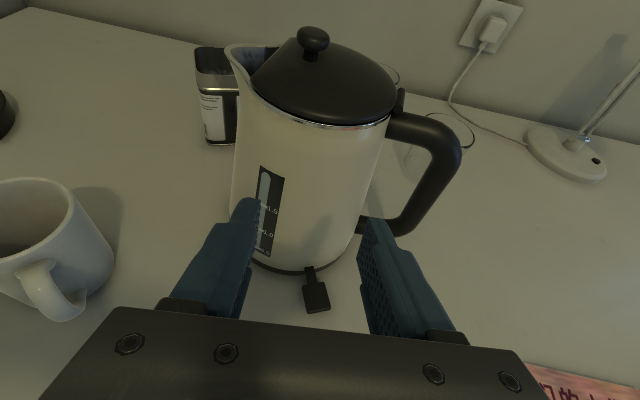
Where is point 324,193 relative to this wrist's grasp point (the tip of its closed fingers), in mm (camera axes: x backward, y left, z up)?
(-72, -8, 22)

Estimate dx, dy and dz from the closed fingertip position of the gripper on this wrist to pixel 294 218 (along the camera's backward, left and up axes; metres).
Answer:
(-0.091, 0.017, 0.000)

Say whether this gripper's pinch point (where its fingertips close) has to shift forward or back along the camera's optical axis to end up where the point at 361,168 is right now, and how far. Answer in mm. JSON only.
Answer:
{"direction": "forward", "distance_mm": 71}

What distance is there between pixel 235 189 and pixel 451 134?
19.8 cm

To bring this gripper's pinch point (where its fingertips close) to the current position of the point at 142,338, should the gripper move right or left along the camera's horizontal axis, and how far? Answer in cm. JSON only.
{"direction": "left", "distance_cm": 2.9}

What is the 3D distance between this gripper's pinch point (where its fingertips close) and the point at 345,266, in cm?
20.1

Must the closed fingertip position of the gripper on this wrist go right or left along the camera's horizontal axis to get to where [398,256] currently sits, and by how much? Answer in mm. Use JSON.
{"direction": "right", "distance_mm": 38}

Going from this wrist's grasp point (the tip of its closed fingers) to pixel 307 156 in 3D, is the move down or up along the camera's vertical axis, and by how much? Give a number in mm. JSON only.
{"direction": "up", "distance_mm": 48}

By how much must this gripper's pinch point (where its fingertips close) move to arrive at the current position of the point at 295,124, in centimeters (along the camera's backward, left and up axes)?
(-3.1, 1.1, 6.6)

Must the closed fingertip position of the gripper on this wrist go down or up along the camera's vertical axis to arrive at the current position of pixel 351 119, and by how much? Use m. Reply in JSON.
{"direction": "up", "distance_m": 0.069}

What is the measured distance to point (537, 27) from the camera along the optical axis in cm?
55.2

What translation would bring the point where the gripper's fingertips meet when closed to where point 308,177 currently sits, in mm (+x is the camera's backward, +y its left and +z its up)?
(-58, 4, 34)

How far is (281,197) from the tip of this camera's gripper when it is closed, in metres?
0.083

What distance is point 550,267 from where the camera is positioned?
0.403 m

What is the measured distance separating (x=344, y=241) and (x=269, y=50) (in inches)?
7.81

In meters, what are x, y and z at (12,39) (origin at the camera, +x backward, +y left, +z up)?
(-0.489, 0.539, 0.282)

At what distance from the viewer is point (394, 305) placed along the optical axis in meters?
0.094

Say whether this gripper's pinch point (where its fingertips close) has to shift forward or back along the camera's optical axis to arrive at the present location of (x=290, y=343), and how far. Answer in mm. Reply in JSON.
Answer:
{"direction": "back", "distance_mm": 93}

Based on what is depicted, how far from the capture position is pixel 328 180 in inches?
8.48

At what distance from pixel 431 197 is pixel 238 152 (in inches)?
7.11
